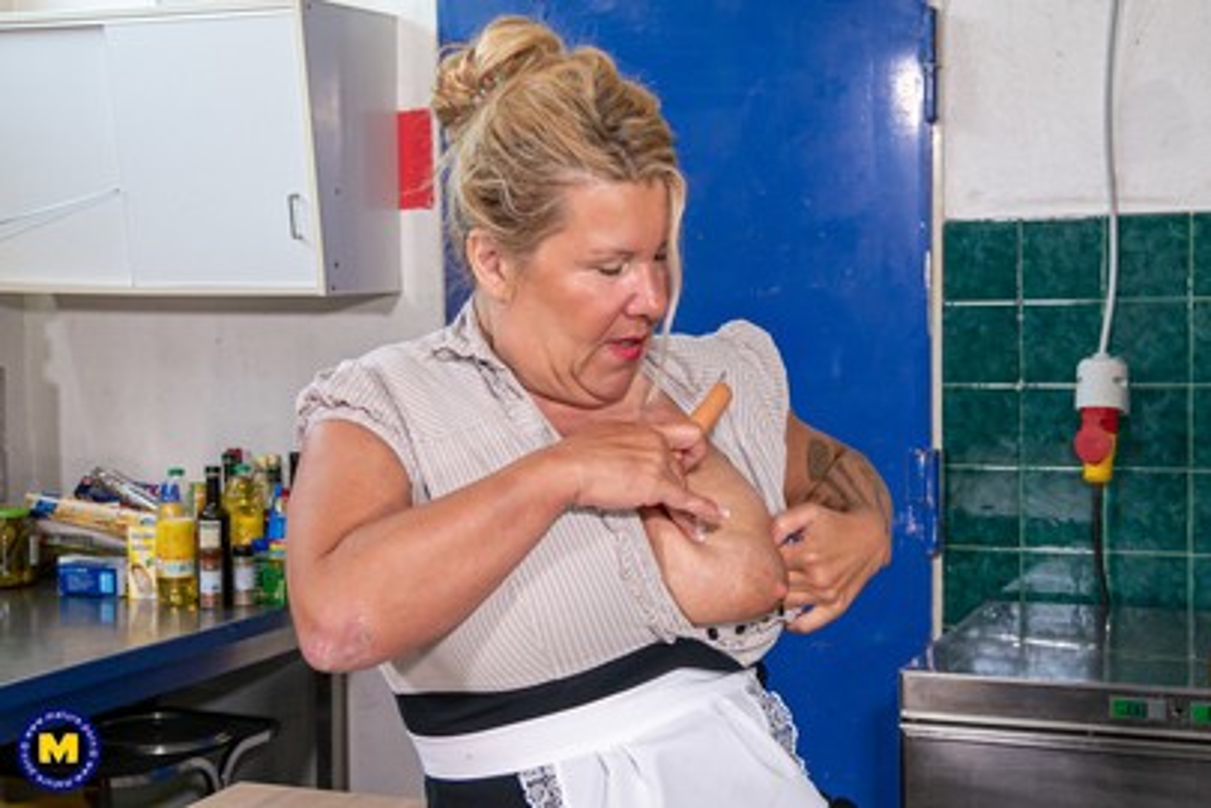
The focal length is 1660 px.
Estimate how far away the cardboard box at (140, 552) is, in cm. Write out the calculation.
Opposite edges: (141, 516), (142, 601)
True size ≈ 18.2 cm
Size in the image = √((142 − 141)² + (601 − 516)²) = 85 px
Distance from the camera = focal length × true size ÷ size in the image = 1660 × 18.2 ÷ 85 = 355.4 cm
